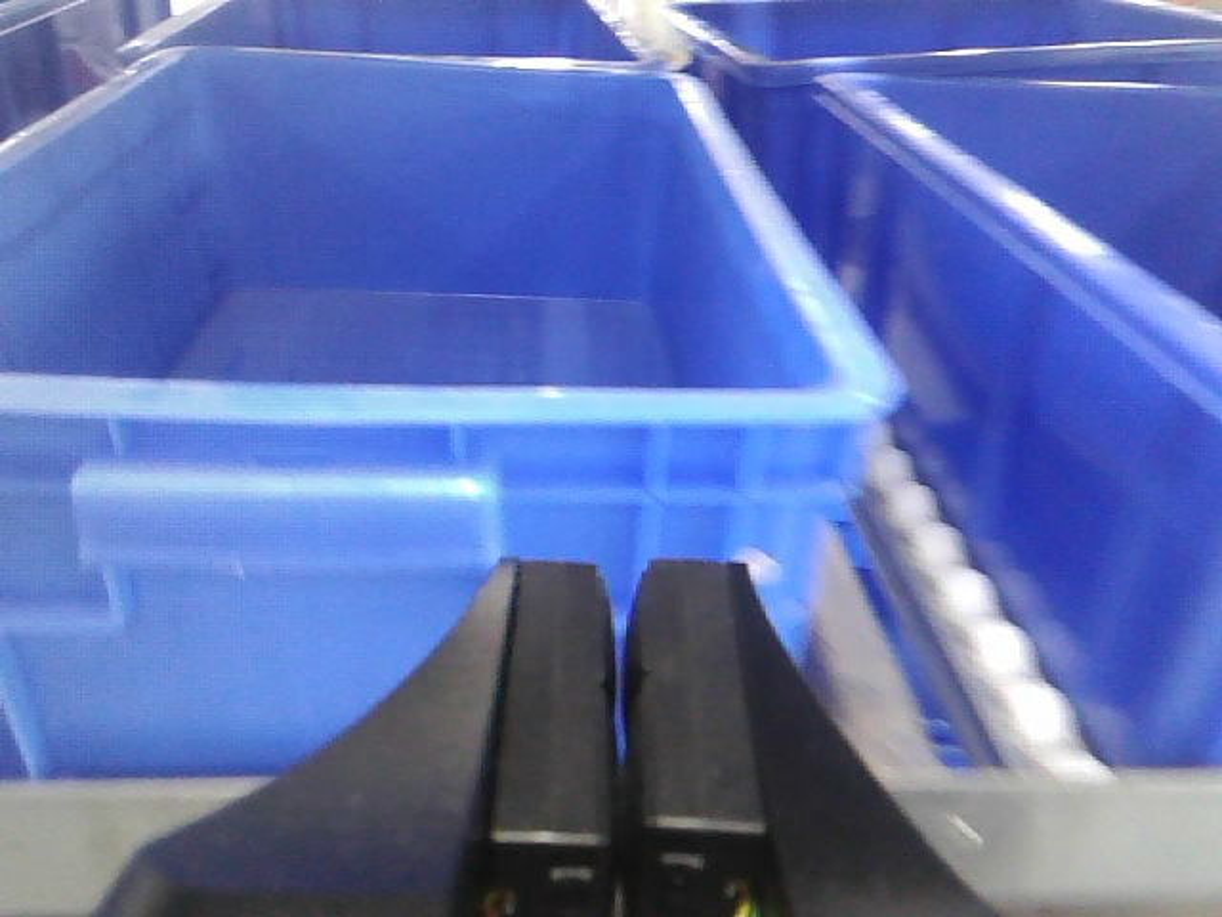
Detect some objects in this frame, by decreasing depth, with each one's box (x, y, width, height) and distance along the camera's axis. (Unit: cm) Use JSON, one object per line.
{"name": "blue plastic bin", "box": [0, 50, 897, 726], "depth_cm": 58.9}
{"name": "blue plastic bin", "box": [821, 75, 401, 691], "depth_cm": 39.8}
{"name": "white roller track", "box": [867, 439, 244, 340], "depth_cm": 38.4}

